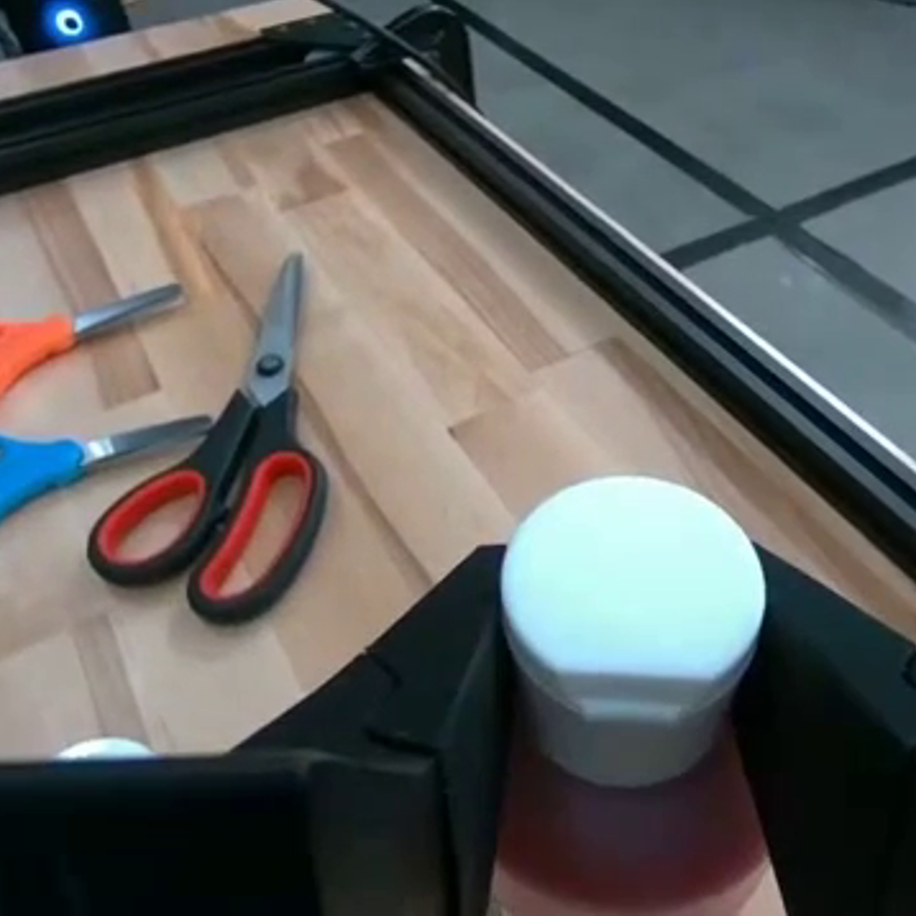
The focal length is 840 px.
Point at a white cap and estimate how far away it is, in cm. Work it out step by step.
Pixel: (633, 605)
Edge pixels: (631, 477), (631, 786)
Apparent size = 786 − 477 = 309 px
Physical size ≈ 3.4 cm
Distance = focal length × physical size ÷ apparent size = 840 × 3.4 ÷ 309 = 9.2 cm
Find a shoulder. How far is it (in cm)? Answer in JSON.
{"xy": [625, 789], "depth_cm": 9.4}
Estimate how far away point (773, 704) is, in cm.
8.6
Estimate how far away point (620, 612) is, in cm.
8.6
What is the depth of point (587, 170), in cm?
212.9
